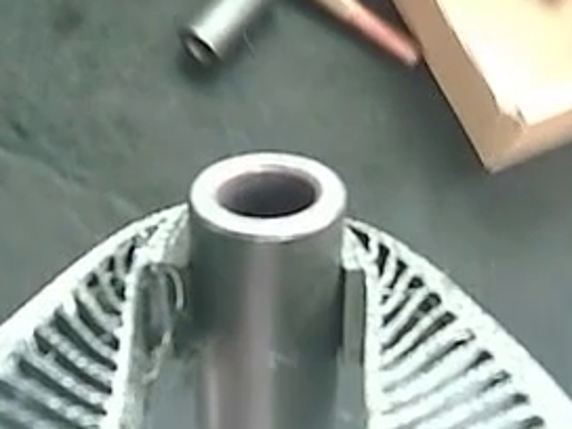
the dark metal sleeve at (263, 322) distance from viewpoint ... 12 cm.
camera range to pixel (495, 303) ... 31 cm.
pixel (335, 68) vs pixel (476, 404) farther ... Pixel (335, 68).
dist the dark metal sleeve at (263, 322) to pixel (335, 68) ... 22 cm.
pixel (337, 162) z-depth ... 32 cm.
pixel (478, 13) z distance from camera ... 34 cm.
estimated 3D distance, pixel (476, 404) to pixel (337, 162) ... 22 cm.
